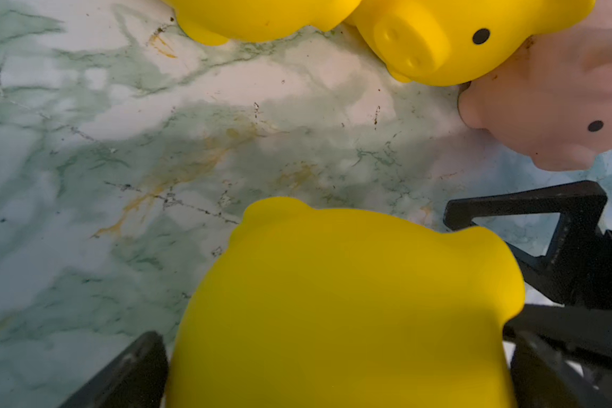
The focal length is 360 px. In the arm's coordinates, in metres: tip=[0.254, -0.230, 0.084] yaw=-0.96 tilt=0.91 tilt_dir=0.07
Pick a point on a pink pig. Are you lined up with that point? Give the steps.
Pink pig: pixel (553, 103)
Where the gripper would land, going straight down: (331, 352)
Error right in the picture ≈ 0.147 m
Error up in the picture ≈ 0.098 m
Picture right, in the arm's axes = (cos(yaw), sin(yaw)) = (cos(-0.96), sin(-0.96)) = (0.574, -0.819)
Picture up, in the arm's axes = (-sin(yaw), cos(yaw)) = (0.819, 0.574)
Move = error right × picture right + error up × picture up = 0.147 × (0.574, -0.819) + 0.098 × (0.819, 0.574) = (0.165, -0.064) m
Target = tip + move = (0.254, -0.230) + (0.165, -0.064) = (0.419, -0.294) m
Distance to move = √(0.165² + (-0.064)²) = 0.177 m
Lined up (within 0.02 m)? 0.177 ≥ 0.02, so no
